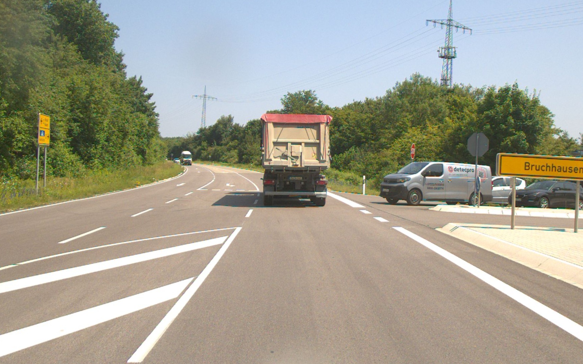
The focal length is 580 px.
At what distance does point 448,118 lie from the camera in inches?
1981

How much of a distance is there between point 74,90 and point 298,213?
29742 mm

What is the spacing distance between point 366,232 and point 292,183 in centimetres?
1062

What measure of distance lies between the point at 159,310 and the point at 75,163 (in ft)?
120

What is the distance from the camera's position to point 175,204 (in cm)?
2297

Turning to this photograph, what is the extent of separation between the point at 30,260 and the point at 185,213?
357 inches

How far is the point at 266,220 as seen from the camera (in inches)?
644

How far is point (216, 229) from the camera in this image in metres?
14.3

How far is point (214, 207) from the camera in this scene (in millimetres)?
21492

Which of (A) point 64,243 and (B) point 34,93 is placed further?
(B) point 34,93

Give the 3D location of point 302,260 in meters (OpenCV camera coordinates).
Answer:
(0.17, 1.22, 9.43)

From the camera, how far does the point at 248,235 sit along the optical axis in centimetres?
1299

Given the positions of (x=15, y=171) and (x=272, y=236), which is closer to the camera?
(x=272, y=236)

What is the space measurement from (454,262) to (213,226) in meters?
6.90

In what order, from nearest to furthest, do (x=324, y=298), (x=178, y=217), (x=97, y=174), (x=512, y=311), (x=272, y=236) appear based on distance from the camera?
(x=512, y=311) < (x=324, y=298) < (x=272, y=236) < (x=178, y=217) < (x=97, y=174)

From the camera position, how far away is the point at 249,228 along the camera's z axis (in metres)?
14.3

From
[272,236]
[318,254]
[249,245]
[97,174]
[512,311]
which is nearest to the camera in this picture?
[512,311]

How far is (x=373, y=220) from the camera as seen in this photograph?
16.5m

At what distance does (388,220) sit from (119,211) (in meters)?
8.97

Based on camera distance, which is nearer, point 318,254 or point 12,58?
point 318,254

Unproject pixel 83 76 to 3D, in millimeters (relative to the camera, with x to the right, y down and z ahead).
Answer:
(-16488, -7985, 46263)

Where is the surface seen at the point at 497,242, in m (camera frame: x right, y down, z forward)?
(4.00, 1.12, 11.13)

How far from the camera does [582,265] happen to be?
8.30 meters
